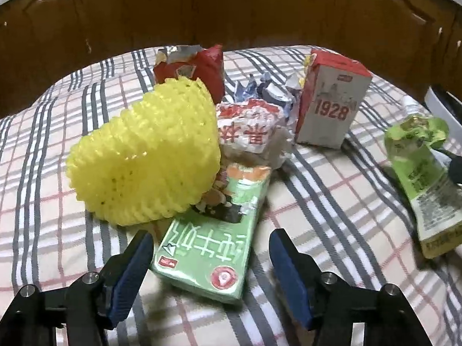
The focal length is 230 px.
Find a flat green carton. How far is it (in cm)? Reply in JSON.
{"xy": [205, 254], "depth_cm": 11.3}
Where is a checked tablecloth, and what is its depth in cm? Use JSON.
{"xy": [314, 198], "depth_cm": 16.6}
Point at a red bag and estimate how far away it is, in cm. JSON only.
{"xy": [198, 67], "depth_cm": 16.0}
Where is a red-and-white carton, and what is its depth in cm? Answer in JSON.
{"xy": [331, 103], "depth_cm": 16.5}
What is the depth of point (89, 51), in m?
1.042
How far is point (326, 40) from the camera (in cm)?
69.0
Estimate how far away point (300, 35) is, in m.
0.771
